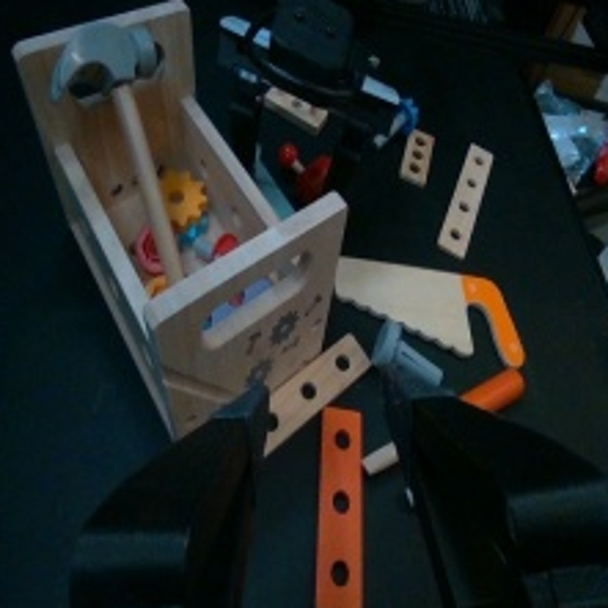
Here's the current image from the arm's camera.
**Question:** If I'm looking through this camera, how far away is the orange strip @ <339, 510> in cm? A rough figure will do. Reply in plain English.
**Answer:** The distance from the camera to the orange strip @ <339, 510> is 30 cm.

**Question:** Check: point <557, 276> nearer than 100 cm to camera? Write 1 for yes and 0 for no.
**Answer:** 1

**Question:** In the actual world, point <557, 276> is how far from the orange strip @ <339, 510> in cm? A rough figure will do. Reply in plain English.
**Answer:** From point <557, 276> to the orange strip @ <339, 510> it is 30 cm.

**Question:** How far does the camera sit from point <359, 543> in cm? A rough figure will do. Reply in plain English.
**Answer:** Relative to the camera, point <359, 543> sits at a depth of 28 cm.

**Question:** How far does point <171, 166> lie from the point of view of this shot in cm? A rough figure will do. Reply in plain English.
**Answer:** The camera sees point <171, 166> at a depth of 41 cm.

